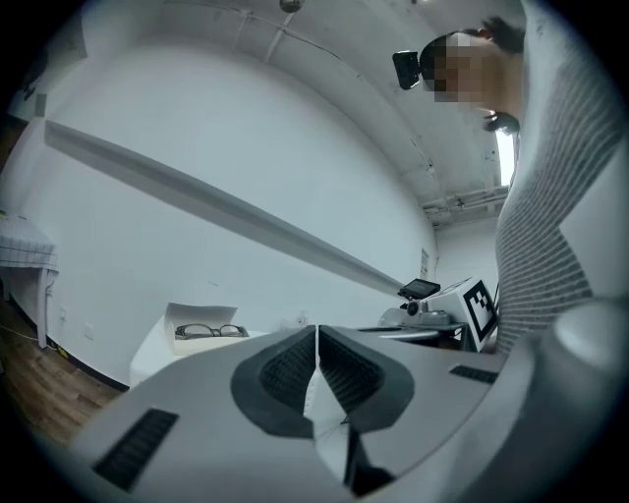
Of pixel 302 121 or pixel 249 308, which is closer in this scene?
pixel 249 308

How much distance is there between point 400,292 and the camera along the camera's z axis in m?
0.483

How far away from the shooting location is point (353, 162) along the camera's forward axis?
1.373 m

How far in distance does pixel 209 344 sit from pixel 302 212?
0.901 metres

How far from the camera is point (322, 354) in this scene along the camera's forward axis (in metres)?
0.095

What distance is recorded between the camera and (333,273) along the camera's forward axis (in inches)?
49.71

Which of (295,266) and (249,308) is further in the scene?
(295,266)

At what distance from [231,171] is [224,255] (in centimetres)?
51.4

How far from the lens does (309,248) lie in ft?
3.767

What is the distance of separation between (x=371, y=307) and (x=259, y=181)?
1.598 m

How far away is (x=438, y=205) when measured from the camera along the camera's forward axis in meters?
2.273

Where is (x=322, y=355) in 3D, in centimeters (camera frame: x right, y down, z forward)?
(0.5, 7.7, 9.5)

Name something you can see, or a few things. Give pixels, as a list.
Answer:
- glasses (208, 331)

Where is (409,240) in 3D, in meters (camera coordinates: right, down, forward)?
(1.343, -0.136, 1.921)

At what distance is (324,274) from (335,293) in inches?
8.32

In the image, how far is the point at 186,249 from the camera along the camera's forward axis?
70.8 cm

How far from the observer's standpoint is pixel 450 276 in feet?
7.340

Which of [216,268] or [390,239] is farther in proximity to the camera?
[390,239]
